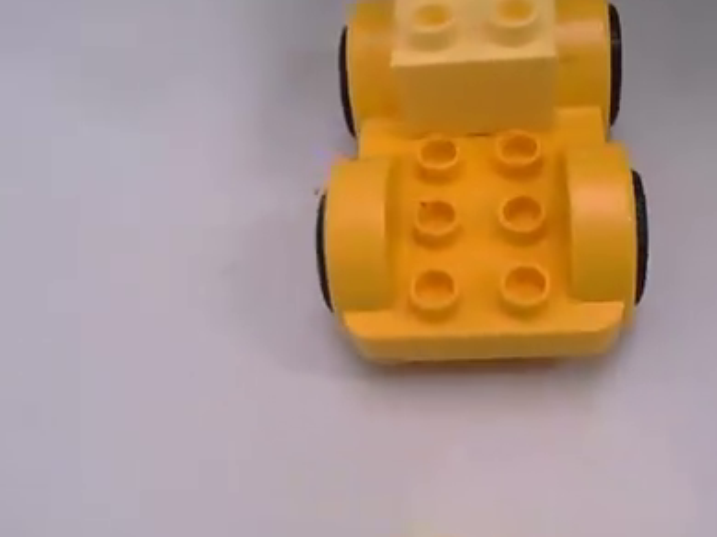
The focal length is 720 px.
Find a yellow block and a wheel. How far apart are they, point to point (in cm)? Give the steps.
Yellow block: pixel (477, 249), depth ≈ 13.6 cm
Wheel: pixel (320, 212), depth ≈ 13.6 cm
Gap in the image plane ≈ 3.0 cm
Depth gap = 13.6 − 13.6 = 0.0 cm
Distance = √(gap in the image plane² + depth gap²) = √(3.0² + 0.0²) = 3.0 cm
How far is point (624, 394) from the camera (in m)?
0.141
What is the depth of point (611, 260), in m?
0.125
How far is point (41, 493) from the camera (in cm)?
14.3
